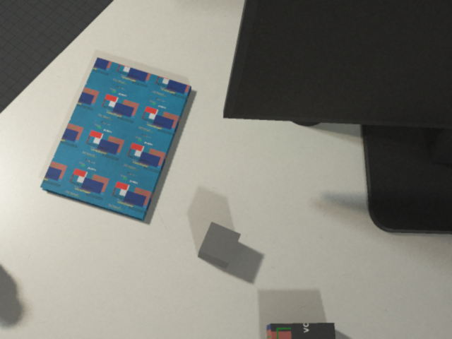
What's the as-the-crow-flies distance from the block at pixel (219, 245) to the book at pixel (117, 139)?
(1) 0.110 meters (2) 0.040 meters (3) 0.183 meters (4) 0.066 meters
(3) 0.183 meters
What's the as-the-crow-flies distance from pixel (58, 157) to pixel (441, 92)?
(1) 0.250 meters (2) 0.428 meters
(2) 0.428 meters
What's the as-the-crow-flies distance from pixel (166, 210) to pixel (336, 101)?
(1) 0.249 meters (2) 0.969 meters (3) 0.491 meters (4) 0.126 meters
(1) 0.249 meters
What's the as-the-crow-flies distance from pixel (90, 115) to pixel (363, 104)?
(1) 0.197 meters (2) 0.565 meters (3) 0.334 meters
(3) 0.334 meters
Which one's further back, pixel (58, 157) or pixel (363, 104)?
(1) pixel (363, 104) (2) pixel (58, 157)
(2) pixel (58, 157)
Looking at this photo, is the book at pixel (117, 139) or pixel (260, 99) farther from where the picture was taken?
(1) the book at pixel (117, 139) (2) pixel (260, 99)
(1) the book at pixel (117, 139)
